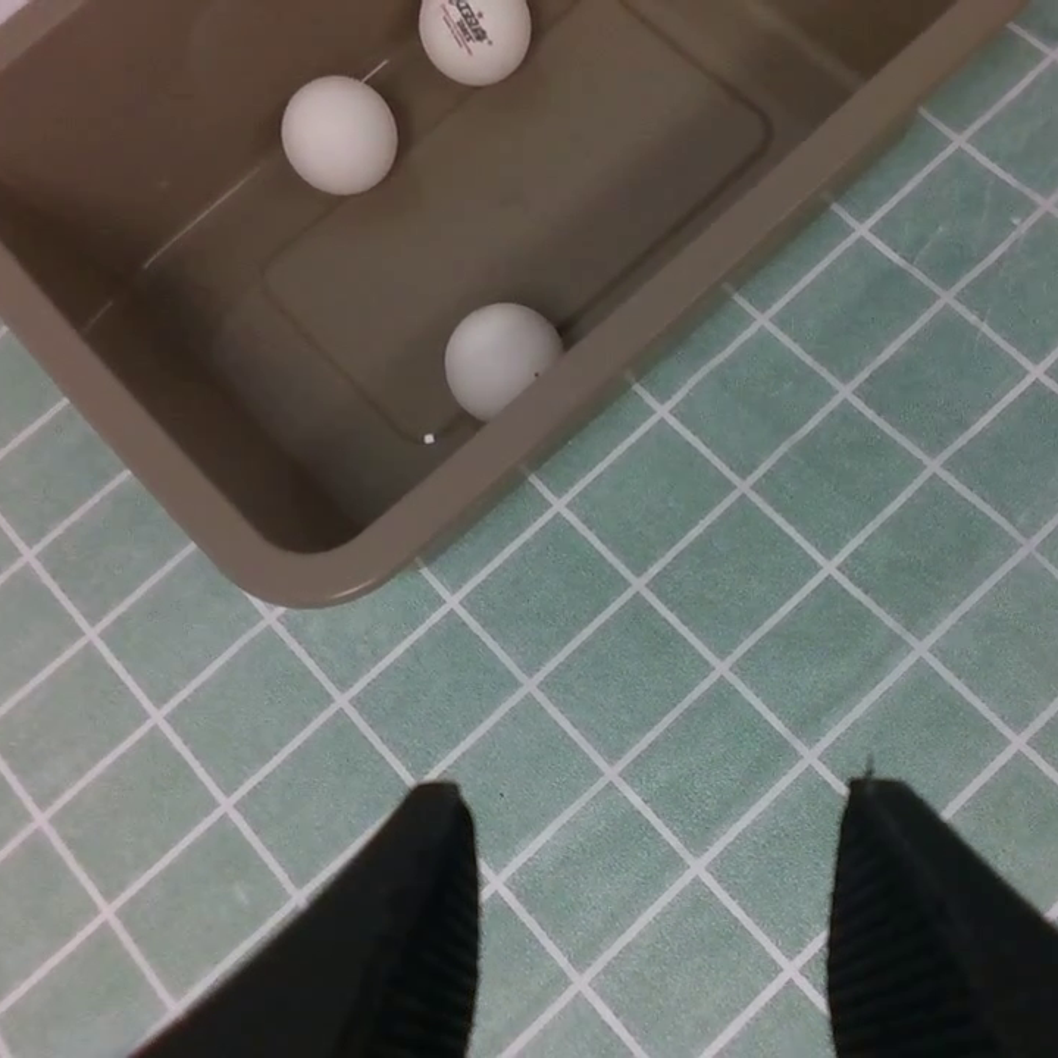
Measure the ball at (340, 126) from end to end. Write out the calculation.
Physical size ≈ 3.9 cm
Opposite edges: (340, 77), (340, 194)
Size in pixels = 194 − 77 = 117 px
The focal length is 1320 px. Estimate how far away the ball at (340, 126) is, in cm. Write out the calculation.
Depth = focal length × physical size ÷ size in pixels = 1320 × 3.9 ÷ 117 = 44.0 cm
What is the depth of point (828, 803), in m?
0.396
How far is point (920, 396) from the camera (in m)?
0.434
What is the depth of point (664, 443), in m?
0.440
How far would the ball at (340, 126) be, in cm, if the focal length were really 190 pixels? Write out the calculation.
Depth = focal length × physical size ÷ size in pixels = 190 × 3.9 ÷ 117 = 6.3 cm
